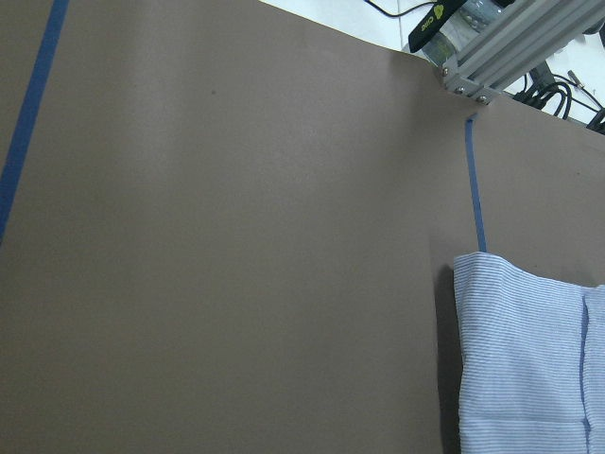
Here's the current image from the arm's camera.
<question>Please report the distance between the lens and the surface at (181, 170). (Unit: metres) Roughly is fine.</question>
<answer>Somewhere near 0.32 metres.</answer>
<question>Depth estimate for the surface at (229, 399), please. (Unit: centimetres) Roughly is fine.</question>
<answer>29 centimetres from the camera.</answer>
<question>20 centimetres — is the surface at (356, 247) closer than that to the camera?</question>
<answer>no</answer>
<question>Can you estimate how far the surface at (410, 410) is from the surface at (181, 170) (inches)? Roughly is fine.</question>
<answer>Roughly 10 inches.</answer>
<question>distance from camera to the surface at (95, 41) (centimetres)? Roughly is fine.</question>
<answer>Approximately 33 centimetres.</answer>
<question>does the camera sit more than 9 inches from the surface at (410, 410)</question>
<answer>yes</answer>
